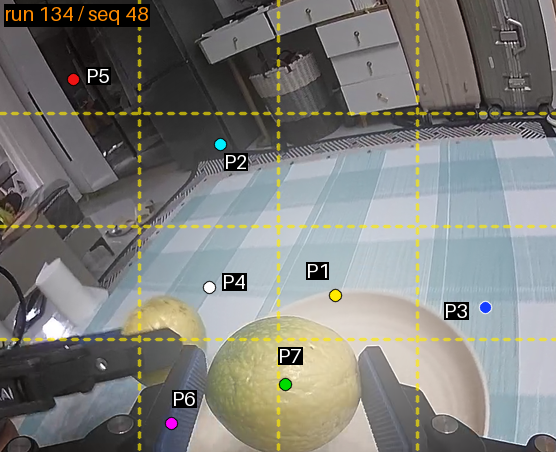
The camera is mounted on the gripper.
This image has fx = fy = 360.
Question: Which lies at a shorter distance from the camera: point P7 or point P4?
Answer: point P7

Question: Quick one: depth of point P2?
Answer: 211.9 cm

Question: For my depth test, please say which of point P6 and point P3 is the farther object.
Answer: point P3

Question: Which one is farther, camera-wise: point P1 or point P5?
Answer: point P5

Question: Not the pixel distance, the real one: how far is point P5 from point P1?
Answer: 292.5 cm

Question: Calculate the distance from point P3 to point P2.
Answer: 203.2 cm

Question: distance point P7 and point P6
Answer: 3.4 cm

